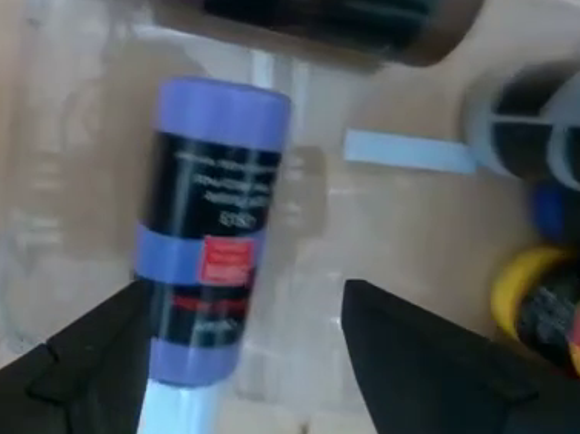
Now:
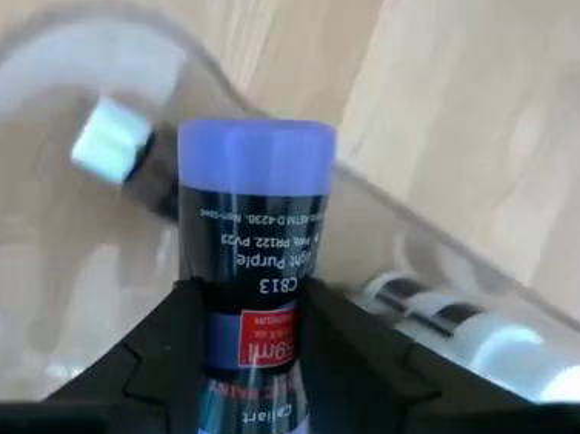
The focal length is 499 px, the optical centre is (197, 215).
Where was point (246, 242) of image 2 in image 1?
moved
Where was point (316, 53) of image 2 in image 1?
out of view
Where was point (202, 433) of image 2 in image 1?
moved
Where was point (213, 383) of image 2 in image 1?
moved
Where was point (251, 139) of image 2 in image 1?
moved
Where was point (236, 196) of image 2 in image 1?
moved
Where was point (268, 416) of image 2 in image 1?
moved
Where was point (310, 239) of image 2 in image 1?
on the gripper
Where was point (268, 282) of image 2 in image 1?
moved
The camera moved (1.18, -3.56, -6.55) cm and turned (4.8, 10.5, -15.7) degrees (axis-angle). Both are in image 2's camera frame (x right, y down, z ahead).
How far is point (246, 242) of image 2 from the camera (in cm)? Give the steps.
Same point in image 1: it moved, so can't triangulate
Estimated depth ≈ 8.9 cm
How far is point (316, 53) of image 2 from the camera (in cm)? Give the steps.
Same point in image 1: out of view, so can't triangulate
Estimated depth ≈ 21.3 cm
